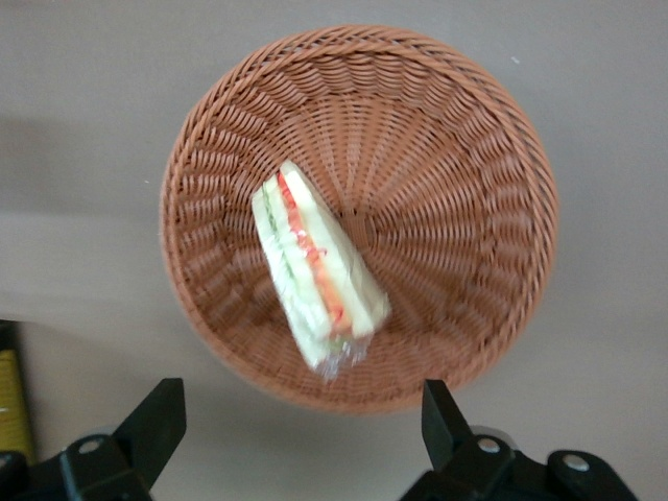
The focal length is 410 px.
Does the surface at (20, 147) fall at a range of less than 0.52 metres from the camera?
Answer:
yes
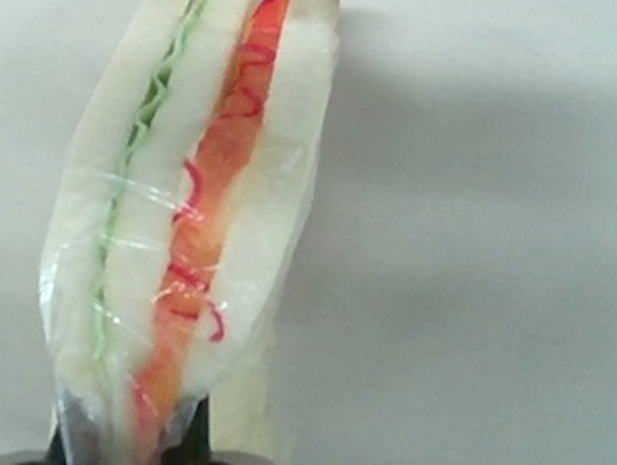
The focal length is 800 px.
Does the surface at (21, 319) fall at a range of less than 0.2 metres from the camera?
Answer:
no
